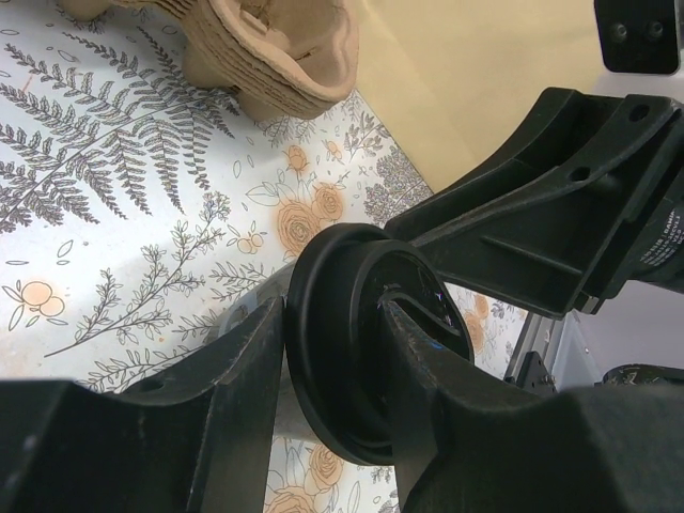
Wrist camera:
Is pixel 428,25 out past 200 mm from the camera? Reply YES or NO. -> YES.
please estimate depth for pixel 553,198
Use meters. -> 0.174
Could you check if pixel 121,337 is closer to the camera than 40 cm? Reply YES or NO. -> YES.
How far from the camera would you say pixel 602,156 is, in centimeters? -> 17.1
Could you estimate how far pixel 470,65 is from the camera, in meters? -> 0.342
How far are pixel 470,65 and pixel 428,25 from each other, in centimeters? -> 4.8
